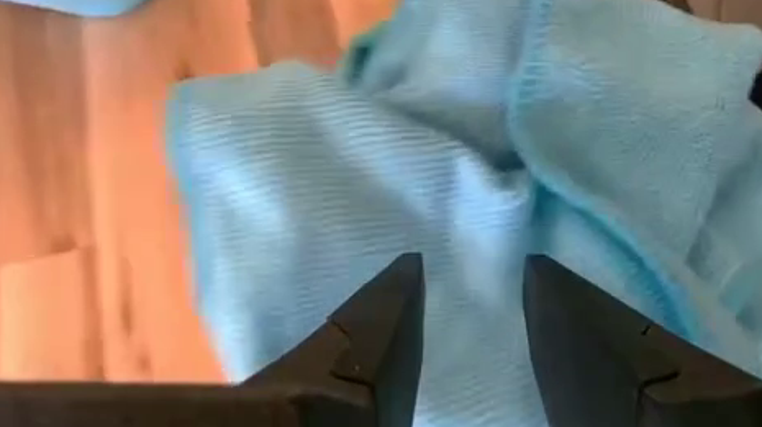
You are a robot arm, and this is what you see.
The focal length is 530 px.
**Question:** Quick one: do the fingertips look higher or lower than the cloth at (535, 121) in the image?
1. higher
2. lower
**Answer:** 2. lower

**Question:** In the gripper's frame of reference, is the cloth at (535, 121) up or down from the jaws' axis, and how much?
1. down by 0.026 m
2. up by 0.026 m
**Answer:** 2. up by 0.026 m

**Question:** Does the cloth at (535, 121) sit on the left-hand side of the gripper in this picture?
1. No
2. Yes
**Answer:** 1. No

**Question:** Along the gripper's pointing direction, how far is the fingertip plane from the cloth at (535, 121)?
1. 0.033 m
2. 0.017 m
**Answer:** 1. 0.033 m

